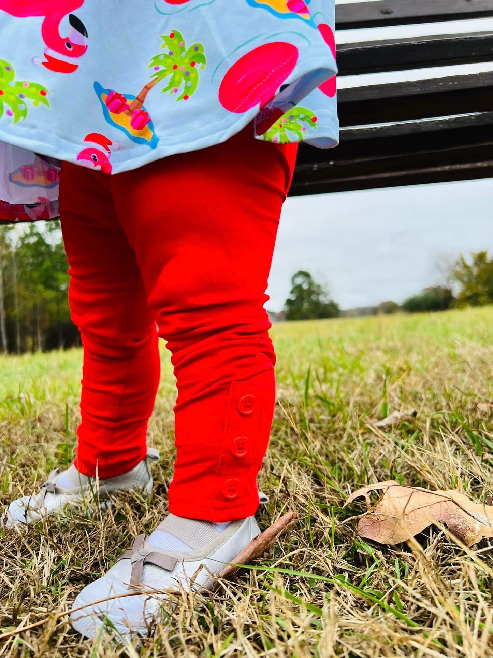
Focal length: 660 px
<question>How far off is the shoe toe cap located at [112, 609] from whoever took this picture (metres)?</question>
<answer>Roughly 0.332 metres</answer>
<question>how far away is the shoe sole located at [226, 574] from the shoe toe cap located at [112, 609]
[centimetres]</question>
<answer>Roughly 6.3 centimetres</answer>
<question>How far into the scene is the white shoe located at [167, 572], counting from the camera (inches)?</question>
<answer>Roughly 13.9 inches</answer>
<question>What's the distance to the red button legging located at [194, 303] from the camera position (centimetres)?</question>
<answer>Roughly 36.4 centimetres</answer>
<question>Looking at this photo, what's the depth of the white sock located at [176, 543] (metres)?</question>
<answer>Roughly 0.364 metres</answer>
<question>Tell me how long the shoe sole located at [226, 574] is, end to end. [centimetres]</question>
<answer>Roughly 13.3 centimetres</answer>
